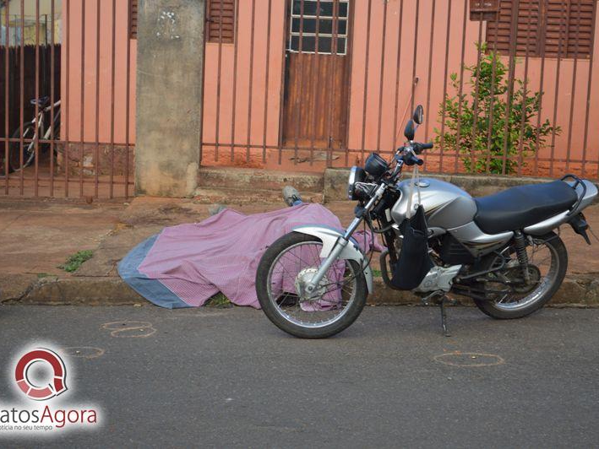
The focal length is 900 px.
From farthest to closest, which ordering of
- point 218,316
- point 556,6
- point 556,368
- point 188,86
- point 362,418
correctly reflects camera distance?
1. point 556,6
2. point 188,86
3. point 218,316
4. point 556,368
5. point 362,418

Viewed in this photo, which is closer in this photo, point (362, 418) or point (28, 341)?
point (362, 418)

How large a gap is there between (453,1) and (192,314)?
23.5 feet

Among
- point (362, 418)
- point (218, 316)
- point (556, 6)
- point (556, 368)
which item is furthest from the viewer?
point (556, 6)

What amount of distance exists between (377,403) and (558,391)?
3.14 ft

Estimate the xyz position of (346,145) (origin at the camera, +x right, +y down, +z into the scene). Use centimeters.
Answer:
(59, -99, 1127)

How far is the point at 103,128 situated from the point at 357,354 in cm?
797

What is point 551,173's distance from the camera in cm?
952

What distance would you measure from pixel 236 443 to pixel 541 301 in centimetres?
294

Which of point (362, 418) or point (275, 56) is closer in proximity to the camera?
point (362, 418)

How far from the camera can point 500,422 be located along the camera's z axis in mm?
4132

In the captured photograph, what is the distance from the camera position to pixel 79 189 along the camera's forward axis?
1020 centimetres

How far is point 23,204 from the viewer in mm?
9404

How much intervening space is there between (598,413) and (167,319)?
2.91 metres

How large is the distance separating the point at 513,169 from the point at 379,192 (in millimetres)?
4762

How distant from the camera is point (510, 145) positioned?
9814 millimetres

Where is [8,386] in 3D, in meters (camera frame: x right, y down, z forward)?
(-1.46, 0.81, 4.52)

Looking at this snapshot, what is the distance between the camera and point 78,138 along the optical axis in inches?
483

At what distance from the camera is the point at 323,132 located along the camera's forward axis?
12146 mm

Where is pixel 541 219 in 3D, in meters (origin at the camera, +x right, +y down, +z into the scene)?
(1.56, -0.03, 5.78)

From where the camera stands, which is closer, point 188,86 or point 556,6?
point 188,86

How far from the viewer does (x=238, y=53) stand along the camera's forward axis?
11915 millimetres

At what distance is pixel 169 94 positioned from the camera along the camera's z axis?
30.4 feet
